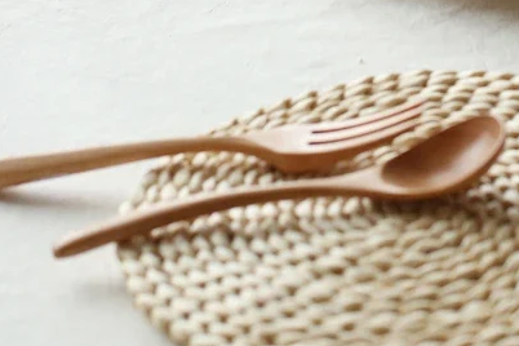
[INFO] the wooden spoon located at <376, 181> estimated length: 8.5 in
